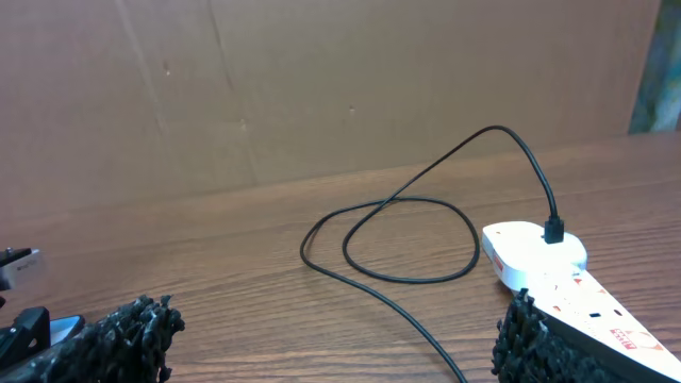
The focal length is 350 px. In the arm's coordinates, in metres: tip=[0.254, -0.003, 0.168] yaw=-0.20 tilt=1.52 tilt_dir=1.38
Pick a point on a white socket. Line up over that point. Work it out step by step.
White socket: pixel (563, 282)
Going straight down, the gripper lands: below the image
Gap right in the image ~ 0.162 m
Gap up in the image ~ 0.147 m
Image right, in the arm's axes = (cos(yaw), sin(yaw)) = (cos(-0.20), sin(-0.20)) = (0.980, -0.199)
Image up, in the arm's axes = (-sin(yaw), cos(yaw)) = (0.199, 0.980)
Move = gap right * image right + gap up * image up = 0.162 * (0.980, -0.199) + 0.147 * (0.199, 0.980) = (0.188, 0.112) m
Goal = tip + move = (0.254, -0.003) + (0.188, 0.112) = (0.442, 0.109) m
Length of the move = sqrt(0.188**2 + 0.112**2) = 0.219 m
Lined up before moving (within 0.02 m)? 0.219 >= 0.02, so no
